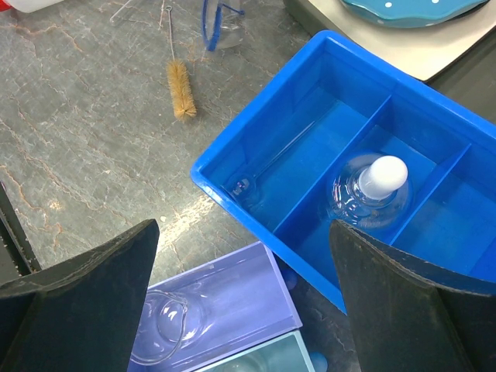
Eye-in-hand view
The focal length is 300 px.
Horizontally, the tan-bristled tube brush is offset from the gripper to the left.
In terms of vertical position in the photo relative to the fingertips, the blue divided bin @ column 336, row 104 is further up.
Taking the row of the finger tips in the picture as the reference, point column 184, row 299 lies below it.
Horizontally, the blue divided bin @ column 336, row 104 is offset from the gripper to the right.
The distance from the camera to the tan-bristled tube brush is 38cm.
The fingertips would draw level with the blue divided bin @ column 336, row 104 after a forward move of 22cm.
